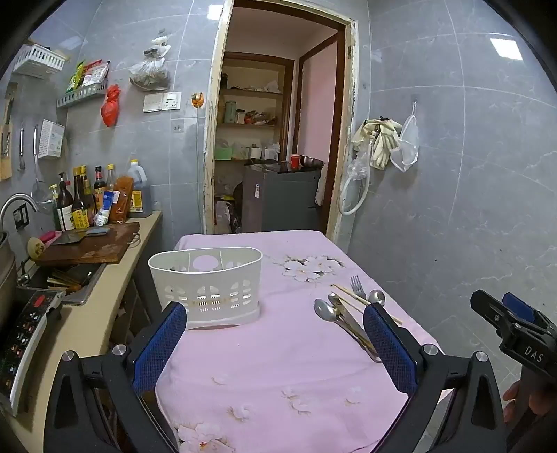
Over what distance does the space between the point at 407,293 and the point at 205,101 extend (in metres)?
1.269

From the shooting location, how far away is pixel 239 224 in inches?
79.60

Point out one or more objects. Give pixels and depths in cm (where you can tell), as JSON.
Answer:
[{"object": "pink cloth-covered table", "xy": [278, 355], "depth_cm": 31.1}, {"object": "open doorway", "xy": [274, 139], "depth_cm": 218.1}, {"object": "white slotted utensil holder", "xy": [205, 284], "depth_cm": 30.7}, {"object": "tiled wall", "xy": [469, 209]}, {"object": "counter", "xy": [104, 313], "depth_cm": 31.2}, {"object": "cutting board", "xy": [93, 244], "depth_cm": 48.8}]

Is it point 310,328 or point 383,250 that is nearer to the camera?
point 310,328

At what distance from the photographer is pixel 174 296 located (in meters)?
0.308

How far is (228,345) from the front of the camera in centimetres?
32.2

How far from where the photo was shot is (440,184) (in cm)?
65.0

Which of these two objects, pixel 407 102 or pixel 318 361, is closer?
pixel 318 361

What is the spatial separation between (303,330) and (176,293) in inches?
8.99

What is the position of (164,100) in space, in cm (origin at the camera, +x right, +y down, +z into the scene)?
(-47.2, -61.0, 67.8)

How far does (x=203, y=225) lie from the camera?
1.002m

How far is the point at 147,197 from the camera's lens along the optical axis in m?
0.786

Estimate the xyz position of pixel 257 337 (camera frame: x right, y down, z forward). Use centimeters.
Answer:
(-3.1, 16.3, 34.4)

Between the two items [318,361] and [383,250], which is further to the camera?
[383,250]

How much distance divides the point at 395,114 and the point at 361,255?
81.7 centimetres

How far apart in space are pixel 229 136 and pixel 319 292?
6.805ft

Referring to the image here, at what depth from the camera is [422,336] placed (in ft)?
1.100

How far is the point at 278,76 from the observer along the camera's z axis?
1.862 metres
